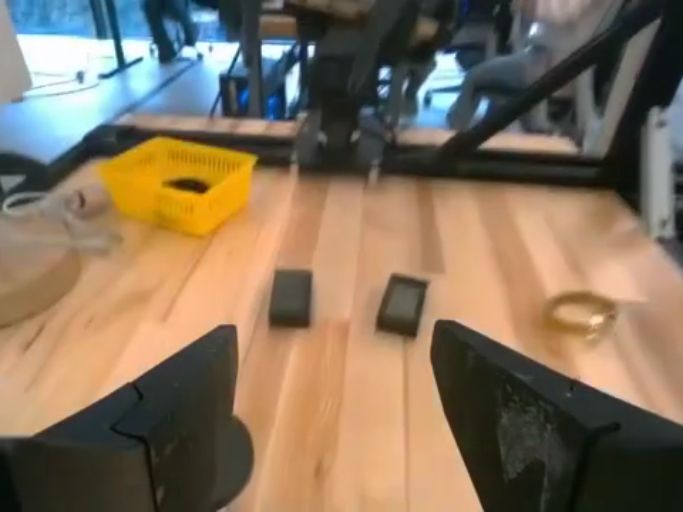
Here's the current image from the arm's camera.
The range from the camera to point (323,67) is 56 cm.
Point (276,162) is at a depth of 65 cm.
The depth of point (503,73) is 212 cm.
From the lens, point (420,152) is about 65 cm away.
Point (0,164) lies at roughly 54 cm from the camera.
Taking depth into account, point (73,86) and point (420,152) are 434 cm apart.
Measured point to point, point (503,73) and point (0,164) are 207 cm apart.
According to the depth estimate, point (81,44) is 454 cm from the camera.
